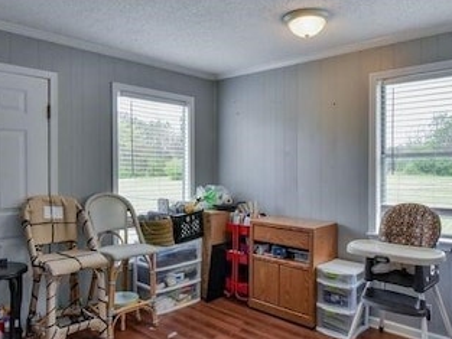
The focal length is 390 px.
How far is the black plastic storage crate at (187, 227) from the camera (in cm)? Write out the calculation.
Edge pixels: (187, 213), (187, 242)
Real size ≈ 26.9 cm
Apparent size = 242 - 213 = 29 px
Distance from the camera = focal length * real size / apparent size = 390 * 26.9 / 29 = 361.8 cm
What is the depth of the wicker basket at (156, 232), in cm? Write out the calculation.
Edge pixels: (140, 228), (173, 228)
Real size ≈ 28.9 cm
Apparent size = 173 - 140 = 33 px
Distance from the camera = focal length * real size / apparent size = 390 * 28.9 / 33 = 341.5 cm
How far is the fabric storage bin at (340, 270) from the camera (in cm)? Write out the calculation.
Edge pixels: (316, 267), (363, 276)
Real size ≈ 38.5 cm
Apparent size = sqrt((363 - 316)^2 + (276 - 267)^2) = 48 px
Distance from the camera = focal length * real size / apparent size = 390 * 38.5 / 48 = 312.8 cm
